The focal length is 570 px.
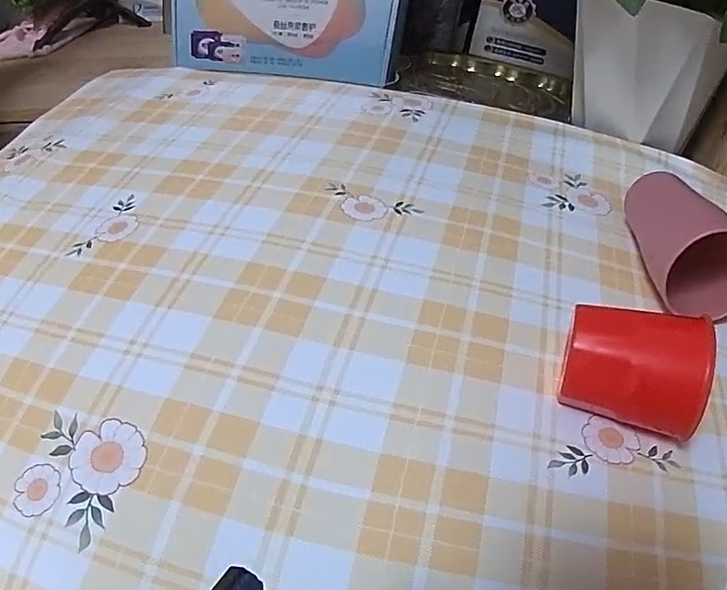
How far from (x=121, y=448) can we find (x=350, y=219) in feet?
0.675

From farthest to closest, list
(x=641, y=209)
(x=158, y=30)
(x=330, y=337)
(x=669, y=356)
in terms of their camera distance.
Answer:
(x=158, y=30) → (x=641, y=209) → (x=330, y=337) → (x=669, y=356)

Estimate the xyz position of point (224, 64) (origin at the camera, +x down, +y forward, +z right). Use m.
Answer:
(-0.283, 0.645, -0.178)

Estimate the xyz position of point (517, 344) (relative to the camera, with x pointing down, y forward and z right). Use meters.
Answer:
(0.026, 0.300, 0.083)

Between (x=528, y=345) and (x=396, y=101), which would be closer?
(x=528, y=345)

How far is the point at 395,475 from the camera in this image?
0.237 m

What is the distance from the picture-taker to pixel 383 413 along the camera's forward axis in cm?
26.1

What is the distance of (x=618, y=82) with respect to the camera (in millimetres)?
480

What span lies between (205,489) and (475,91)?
560mm

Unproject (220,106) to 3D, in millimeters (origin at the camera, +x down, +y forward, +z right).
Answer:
(-178, 505, -139)

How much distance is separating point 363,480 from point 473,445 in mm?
54

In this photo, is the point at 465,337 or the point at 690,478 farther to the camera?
the point at 465,337

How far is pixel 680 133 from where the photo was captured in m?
0.493

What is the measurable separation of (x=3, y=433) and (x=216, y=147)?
277mm

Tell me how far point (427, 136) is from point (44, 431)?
0.368 metres

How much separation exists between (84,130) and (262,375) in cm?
35.3

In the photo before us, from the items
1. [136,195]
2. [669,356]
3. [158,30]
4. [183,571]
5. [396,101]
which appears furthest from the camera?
[158,30]

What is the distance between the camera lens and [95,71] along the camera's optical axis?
0.680 m

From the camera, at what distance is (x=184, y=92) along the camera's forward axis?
0.531m

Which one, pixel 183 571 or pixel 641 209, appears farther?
pixel 641 209

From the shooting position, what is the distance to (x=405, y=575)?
20.2 centimetres

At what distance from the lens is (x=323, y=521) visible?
0.219m

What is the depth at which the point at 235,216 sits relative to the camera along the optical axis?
14.64 inches
